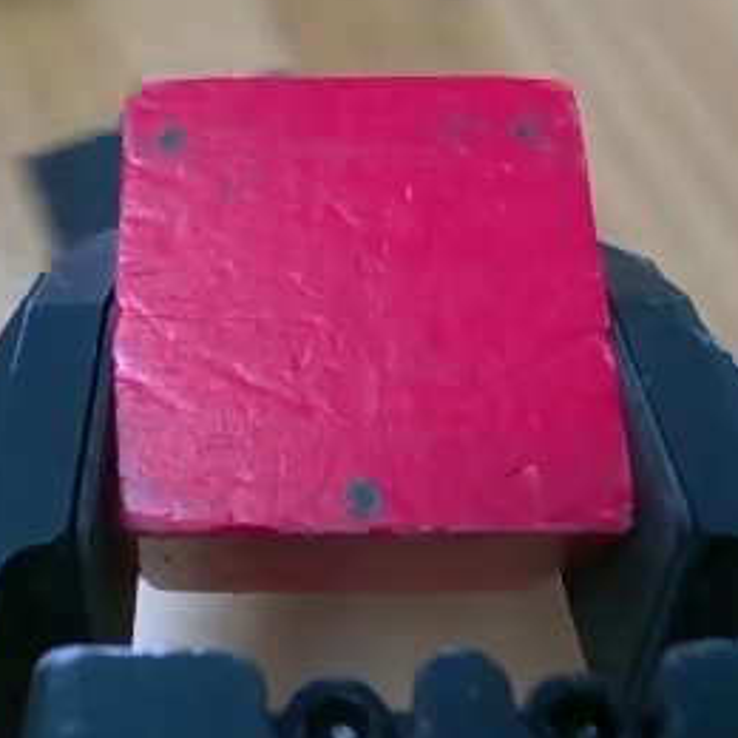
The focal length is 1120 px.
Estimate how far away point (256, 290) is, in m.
0.091
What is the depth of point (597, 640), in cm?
9.1
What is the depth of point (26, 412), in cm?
8.8
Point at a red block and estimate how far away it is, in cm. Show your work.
Position in the image: (378, 316)
Edge pixels: (371, 78), (371, 588)
Size in the image = 588 − 78 = 510 px
Physical size ≈ 4.5 cm
Depth = focal length × physical size / size in the image = 1120 × 4.5 / 510 = 9.9 cm
